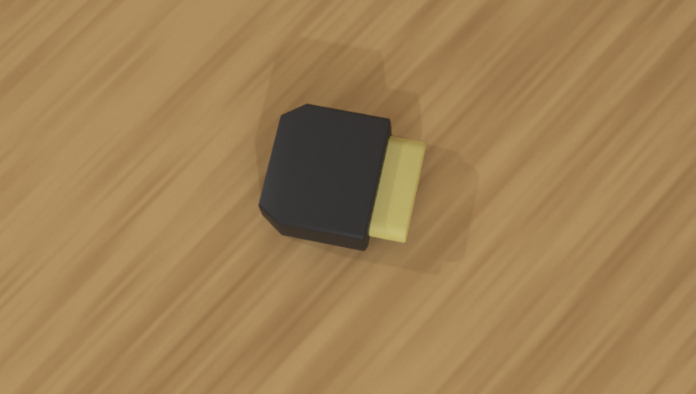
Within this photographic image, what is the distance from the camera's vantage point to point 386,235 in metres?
0.305

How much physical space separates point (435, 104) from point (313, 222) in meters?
0.049

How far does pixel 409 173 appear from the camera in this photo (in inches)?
12.13

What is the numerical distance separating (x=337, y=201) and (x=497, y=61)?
6.1 cm

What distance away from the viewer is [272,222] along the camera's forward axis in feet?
1.009

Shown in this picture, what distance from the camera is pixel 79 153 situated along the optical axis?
32.5 centimetres

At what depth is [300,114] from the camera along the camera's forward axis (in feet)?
1.023

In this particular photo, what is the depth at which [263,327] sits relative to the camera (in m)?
0.307

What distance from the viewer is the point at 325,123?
0.311 metres

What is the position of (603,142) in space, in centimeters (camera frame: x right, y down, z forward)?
(6.7, -1.4, 31.8)

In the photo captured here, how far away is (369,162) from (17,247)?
9.5 centimetres

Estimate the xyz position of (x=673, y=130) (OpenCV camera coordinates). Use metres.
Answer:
(0.085, -0.018, 0.318)

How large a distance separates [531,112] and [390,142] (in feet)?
0.131

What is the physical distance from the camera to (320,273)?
0.311m

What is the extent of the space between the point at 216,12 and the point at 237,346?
0.094m

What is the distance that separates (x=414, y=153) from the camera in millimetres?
310

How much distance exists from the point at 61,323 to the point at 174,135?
5.7 centimetres

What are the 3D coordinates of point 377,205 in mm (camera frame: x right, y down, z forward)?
(8, 2, 306)
